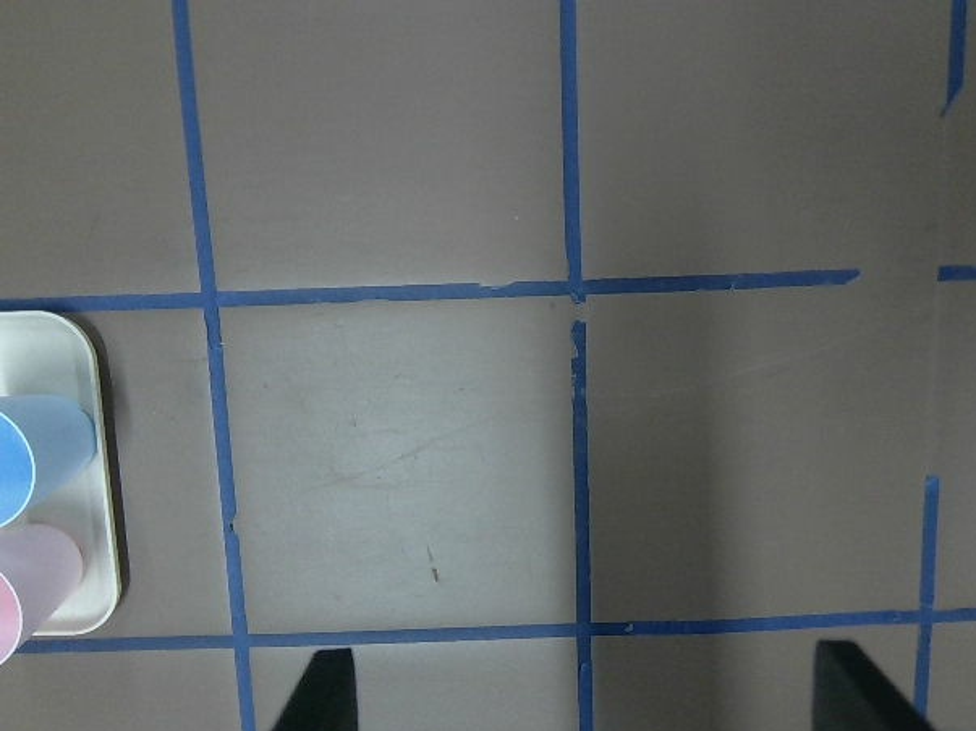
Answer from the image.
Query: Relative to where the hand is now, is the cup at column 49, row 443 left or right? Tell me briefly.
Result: Easy: left.
